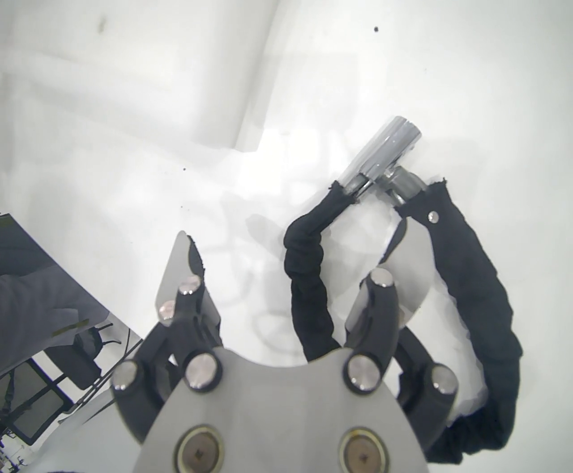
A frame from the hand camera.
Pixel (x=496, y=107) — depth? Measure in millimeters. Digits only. 111
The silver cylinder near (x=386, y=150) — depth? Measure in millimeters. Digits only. 115
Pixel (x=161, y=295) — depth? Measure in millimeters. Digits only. 86
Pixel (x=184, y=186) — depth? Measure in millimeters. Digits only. 174
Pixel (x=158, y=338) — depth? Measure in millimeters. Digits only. 75
